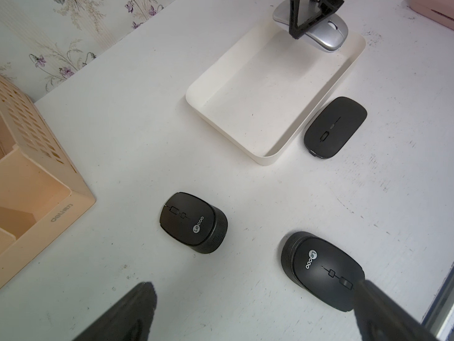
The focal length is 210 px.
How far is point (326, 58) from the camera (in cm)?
38.8
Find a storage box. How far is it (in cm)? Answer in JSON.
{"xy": [24, 193], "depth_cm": 29.6}
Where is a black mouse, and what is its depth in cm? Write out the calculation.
Position in the image: (317, 266)
Edge pixels: (309, 290), (337, 247)
Size in the image = sqrt((337 - 309)^2 + (290 - 247)^2) = 51 px
Actual size: about 5.6 cm
Distance from the camera = focal length * actual size / size in the image = 210 * 5.6 / 51 = 23.1 cm
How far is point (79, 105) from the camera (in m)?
0.413
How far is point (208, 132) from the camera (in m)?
0.356
